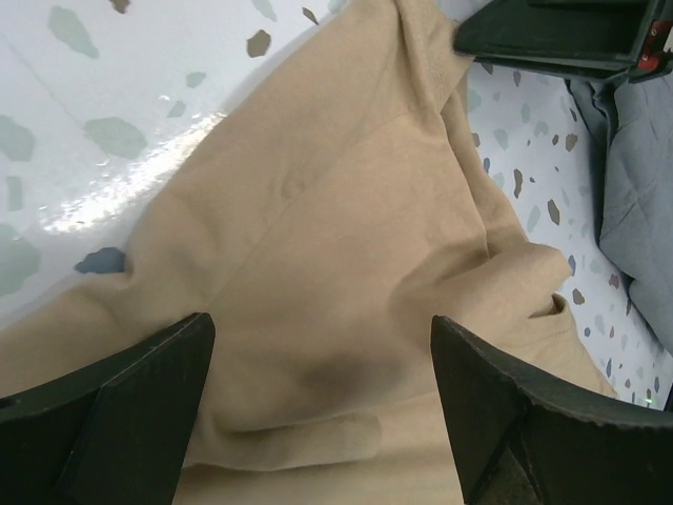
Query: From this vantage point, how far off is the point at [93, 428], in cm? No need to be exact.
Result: Close to 8 centimetres.
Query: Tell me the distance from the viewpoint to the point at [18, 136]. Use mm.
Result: The point at [18, 136] sits about 123 millimetres away.
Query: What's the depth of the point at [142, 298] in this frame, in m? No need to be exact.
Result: Around 0.13 metres.
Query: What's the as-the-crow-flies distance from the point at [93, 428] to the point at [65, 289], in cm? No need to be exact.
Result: That's roughly 7 centimetres.
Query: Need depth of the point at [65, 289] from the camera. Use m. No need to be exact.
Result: 0.13 metres or so.
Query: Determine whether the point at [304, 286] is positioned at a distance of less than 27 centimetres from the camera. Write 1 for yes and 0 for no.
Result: 1
